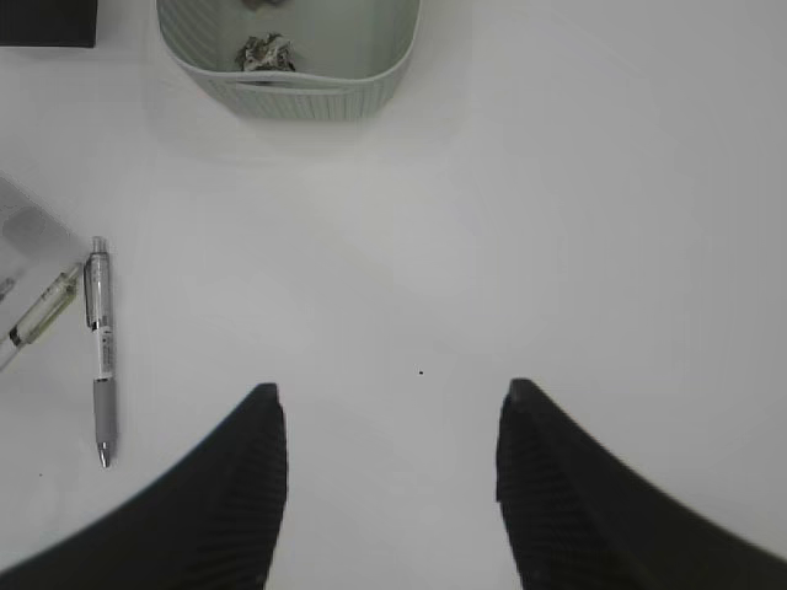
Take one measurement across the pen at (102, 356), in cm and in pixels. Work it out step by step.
True span ≈ 15.1 cm
Endpoints: (94, 237), (110, 463)
Span in pixels = √((110 − 94)² + (463 − 237)²) = 227 px
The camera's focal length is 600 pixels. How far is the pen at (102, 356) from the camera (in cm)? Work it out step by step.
Distance from the camera = focal length × true span ÷ span in pixels = 600 × 15.1 ÷ 227 = 39.9 cm
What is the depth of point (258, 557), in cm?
9.6
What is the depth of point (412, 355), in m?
0.41
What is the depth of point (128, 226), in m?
0.42
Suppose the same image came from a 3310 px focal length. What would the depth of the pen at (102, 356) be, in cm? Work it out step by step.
Distance from the camera = focal length × true span ÷ span in pixels = 3310 × 15.1 ÷ 227 = 220.2 cm
